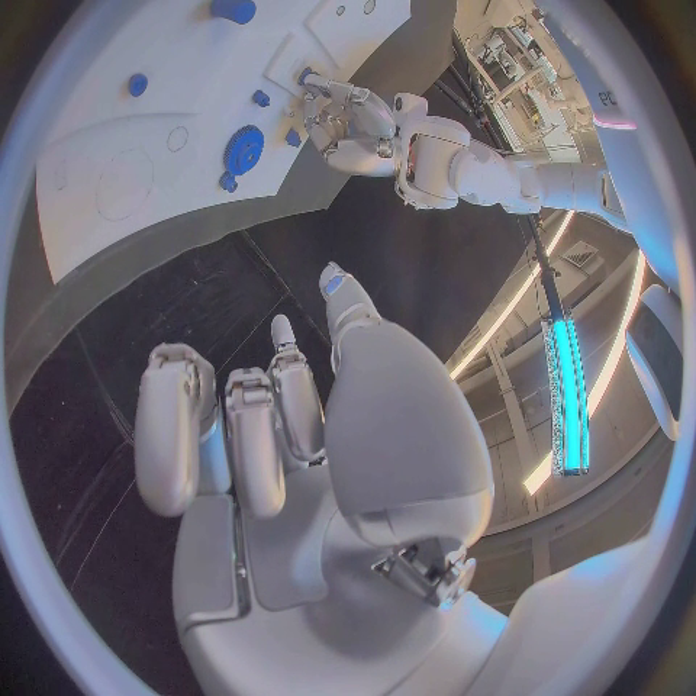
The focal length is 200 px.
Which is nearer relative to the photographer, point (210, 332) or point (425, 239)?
point (210, 332)

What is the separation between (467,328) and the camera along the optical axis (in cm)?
121.2

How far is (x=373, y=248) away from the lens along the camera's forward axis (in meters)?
1.022

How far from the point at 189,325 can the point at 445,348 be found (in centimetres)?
149.9

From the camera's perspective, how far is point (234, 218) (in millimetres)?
311

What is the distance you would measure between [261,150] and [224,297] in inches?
28.02

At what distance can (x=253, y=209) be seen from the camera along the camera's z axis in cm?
34.5

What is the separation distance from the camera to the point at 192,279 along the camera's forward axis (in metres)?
0.688

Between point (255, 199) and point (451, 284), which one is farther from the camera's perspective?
point (451, 284)

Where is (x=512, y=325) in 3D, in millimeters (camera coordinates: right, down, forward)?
(2726, -279, 2404)

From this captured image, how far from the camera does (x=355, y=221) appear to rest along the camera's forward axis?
0.954m

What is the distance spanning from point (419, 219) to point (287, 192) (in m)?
0.842

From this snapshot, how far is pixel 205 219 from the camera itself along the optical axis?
24.2 centimetres

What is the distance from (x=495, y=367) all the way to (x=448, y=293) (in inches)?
75.64

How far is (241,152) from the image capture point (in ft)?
0.606

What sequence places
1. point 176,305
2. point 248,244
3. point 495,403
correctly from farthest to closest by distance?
point 495,403, point 248,244, point 176,305

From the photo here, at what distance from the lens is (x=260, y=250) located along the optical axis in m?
0.981

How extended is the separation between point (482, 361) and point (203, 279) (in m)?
3.304

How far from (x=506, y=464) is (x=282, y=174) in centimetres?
330.5

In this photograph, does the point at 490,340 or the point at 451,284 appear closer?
the point at 451,284

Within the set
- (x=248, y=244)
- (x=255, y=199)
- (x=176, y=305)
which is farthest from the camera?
(x=248, y=244)

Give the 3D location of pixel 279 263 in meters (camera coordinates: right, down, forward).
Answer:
(-0.347, -0.377, 1.024)

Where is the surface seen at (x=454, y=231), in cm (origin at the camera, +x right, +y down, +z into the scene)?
(68.3, -56.1, 98.7)
